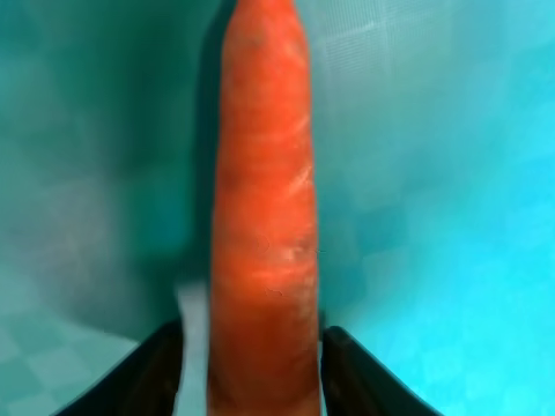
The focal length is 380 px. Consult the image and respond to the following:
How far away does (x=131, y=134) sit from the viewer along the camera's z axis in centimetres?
7.5

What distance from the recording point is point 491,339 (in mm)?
115

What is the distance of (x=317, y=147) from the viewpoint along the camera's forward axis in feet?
0.270

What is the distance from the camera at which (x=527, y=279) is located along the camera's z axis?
0.356ft

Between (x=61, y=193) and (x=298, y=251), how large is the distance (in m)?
0.051

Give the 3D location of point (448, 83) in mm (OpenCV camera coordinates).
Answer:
(36, -27, 83)

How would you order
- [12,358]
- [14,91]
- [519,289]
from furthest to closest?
[519,289] → [12,358] → [14,91]

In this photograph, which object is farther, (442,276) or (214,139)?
(442,276)

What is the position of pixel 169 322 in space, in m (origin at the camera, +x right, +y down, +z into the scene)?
(-0.026, 0.028, 0.088)

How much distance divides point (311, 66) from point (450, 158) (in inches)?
1.56

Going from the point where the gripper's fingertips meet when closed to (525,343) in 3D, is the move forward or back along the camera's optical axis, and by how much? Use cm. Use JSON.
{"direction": "forward", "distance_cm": 2.4}

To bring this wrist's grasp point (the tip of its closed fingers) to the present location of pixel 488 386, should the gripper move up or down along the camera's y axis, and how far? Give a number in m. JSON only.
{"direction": "down", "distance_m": 0.023}

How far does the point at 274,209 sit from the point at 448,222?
0.167 ft

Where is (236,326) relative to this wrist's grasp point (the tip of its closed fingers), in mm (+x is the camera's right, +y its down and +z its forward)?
(-1, -10, -20)

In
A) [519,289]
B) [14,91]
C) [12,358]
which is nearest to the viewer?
[14,91]

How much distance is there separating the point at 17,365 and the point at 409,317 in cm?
10.4

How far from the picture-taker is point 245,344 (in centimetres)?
7.5

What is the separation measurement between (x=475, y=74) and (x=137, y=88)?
71 mm

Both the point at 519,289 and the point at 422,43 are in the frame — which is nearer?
the point at 422,43

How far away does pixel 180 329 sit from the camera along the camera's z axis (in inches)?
3.65

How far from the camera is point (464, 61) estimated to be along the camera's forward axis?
0.081 meters

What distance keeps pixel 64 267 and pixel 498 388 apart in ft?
0.444

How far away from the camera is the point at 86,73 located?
0.069 metres

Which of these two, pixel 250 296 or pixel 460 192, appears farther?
pixel 460 192

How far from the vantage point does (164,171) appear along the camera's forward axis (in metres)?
0.079

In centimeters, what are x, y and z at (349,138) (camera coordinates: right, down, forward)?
(1.6, -1.5, 8.3)

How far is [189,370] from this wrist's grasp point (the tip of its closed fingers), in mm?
20
